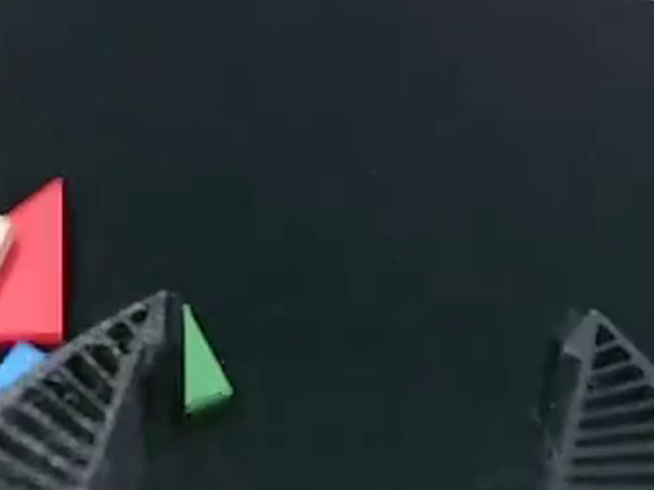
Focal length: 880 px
### What's the camera depth reading for pixel <339, 207>? (in cm)
about 34.7 cm

### How much distance separates the camera from pixel <302, 10>? (in cm)
about 40.9 cm

### Pixel <413, 32> is how far from pixel <339, 207>? (in cm)
about 12.0 cm

### Estimate how far from the lens pixel <115, 78> is. (in cm)
about 35.6 cm

### Who is nearer to the camera, pixel <72, 8> or pixel <63, 444>?
pixel <63, 444>

### For pixel <392, 444> and pixel <413, 32>, whose distance to the camera is larger?
pixel <413, 32>

### What distance is there between pixel <63, 444> and pixel <302, 10>? (in cm)
about 34.3 cm

